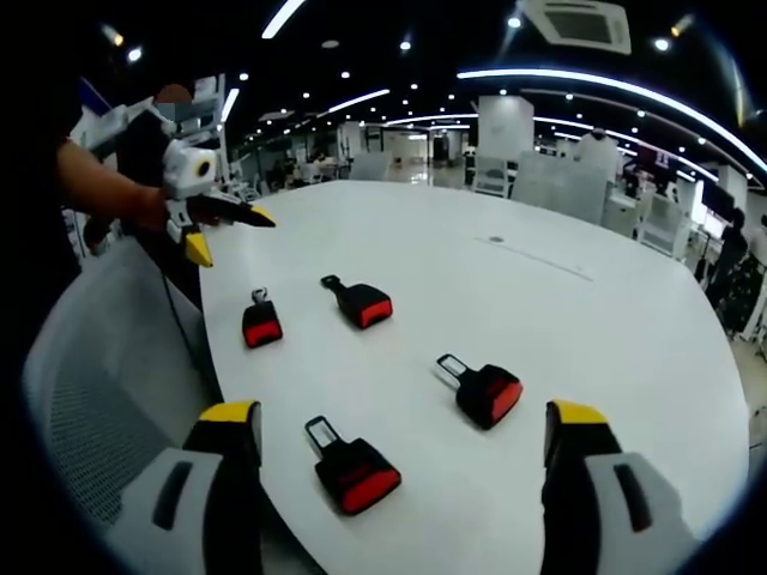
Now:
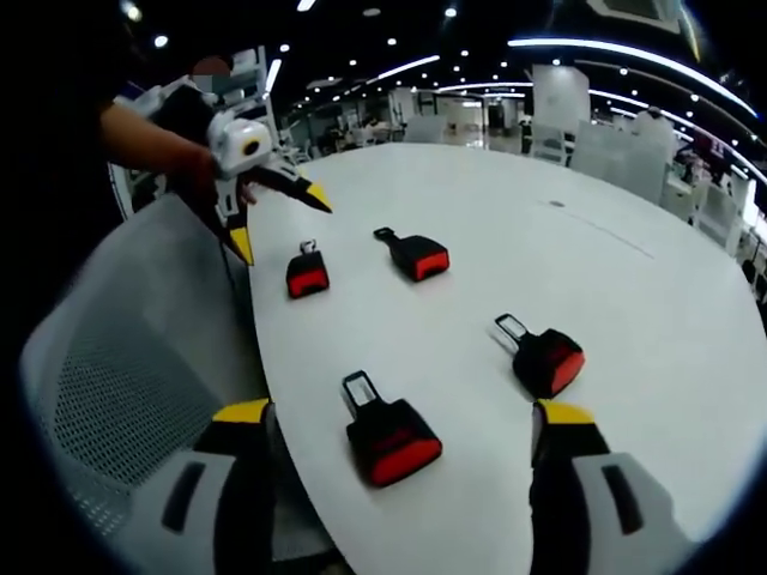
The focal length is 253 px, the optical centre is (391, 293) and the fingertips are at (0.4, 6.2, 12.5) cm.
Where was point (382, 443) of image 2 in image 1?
[347, 477]
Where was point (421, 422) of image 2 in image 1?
[379, 456]
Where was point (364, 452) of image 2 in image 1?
[333, 486]
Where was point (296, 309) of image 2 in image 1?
[254, 359]
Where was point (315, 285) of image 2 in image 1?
[270, 336]
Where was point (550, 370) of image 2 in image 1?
[490, 401]
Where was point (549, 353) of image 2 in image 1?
[487, 387]
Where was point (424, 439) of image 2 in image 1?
[384, 470]
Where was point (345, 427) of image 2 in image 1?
[313, 466]
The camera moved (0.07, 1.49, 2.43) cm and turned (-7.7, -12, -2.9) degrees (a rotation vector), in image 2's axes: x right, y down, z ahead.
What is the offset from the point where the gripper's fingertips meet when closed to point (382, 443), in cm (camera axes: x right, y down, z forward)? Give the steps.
Match in image 1: (347, 477)
Lens distortion: too large to triangulate
Estimated depth ≈ 13.2 cm
Right of the camera ≈ -0.6 cm
Down from the camera ≈ 8.9 cm
From the fingertips = (right, down, depth) − fingertips = (-0.6, 8.9, 13.2) − (0.4, 6.2, 12.5) = (-1.0, 2.7, 0.7) cm
If I closed now, would that point be between the fingertips? no
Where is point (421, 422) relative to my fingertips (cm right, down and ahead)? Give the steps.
Match in image 1: (379, 456)
Lens distortion: too large to triangulate
Estimated depth ≈ 14.4 cm
Right of the camera ≈ 1.9 cm
Down from the camera ≈ 8.1 cm
From the fingertips = (right, down, depth) − fingertips = (1.9, 8.1, 14.4) − (0.4, 6.2, 12.5) = (1.5, 1.9, 1.9) cm
If I closed now, would that point be between the fingertips? no
